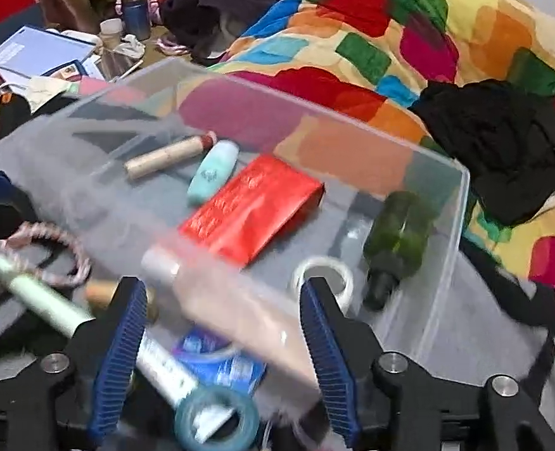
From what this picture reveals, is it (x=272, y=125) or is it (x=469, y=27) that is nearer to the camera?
(x=272, y=125)

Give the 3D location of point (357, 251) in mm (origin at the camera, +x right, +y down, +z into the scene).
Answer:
(57, 19, 277)

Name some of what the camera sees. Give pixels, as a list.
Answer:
- teal tape ring (217, 418)

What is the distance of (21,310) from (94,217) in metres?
0.079

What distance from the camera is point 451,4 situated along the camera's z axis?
2.229 feet

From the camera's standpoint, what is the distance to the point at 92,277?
23.1 cm

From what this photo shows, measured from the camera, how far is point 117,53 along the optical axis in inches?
35.93

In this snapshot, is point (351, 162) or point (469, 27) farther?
point (469, 27)

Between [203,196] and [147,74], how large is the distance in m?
0.110

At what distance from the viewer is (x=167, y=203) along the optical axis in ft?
0.940

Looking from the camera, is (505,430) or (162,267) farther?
(162,267)

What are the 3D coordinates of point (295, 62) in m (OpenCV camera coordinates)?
(0.036, -0.268, 0.611)

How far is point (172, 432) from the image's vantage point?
172 mm

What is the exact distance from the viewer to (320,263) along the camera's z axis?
23.1 centimetres

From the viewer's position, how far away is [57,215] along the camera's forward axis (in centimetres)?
23.4

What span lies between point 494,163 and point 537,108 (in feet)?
0.682

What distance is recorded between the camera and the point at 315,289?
0.369ft

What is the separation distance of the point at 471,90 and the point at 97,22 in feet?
5.968
